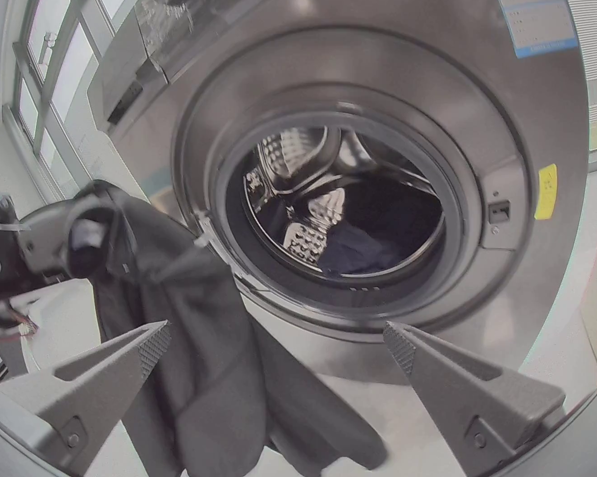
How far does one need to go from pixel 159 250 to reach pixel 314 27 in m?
0.33

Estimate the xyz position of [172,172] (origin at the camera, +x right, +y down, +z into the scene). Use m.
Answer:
(-0.182, -0.093, 0.301)

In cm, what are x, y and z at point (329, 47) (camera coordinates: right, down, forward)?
(2.9, -14.9, 14.9)

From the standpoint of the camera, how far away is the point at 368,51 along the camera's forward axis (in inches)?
5.63

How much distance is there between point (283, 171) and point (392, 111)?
44.3 centimetres

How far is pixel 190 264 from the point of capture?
32.9 cm

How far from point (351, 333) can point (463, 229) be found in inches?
10.53

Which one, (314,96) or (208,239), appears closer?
(314,96)

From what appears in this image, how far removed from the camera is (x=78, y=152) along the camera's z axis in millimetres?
1582

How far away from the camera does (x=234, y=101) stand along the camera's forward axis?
20.8 cm

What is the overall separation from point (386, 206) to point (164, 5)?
20.66 inches

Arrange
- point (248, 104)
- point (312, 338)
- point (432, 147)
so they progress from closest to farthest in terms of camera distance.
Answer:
point (432, 147) → point (248, 104) → point (312, 338)

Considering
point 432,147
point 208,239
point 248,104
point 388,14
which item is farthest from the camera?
point 208,239

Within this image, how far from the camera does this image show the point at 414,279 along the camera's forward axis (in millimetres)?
318

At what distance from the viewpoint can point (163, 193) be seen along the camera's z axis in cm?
34.1

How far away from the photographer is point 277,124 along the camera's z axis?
0.21 metres

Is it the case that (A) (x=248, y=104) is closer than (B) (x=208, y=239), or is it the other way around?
(A) (x=248, y=104)

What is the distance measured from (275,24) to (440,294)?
1.141ft

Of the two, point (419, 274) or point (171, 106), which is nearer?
point (171, 106)

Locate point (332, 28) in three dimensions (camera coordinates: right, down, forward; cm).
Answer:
(3.1, -15.9, 13.6)

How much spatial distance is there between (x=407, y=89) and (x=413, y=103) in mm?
13

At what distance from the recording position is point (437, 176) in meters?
0.19

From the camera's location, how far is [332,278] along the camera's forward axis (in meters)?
0.43
